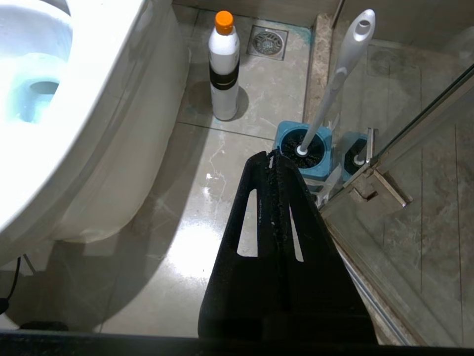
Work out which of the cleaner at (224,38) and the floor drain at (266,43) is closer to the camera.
The cleaner.
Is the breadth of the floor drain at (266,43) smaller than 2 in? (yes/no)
No.
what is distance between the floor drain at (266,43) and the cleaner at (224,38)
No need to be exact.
Roughly 13 in.
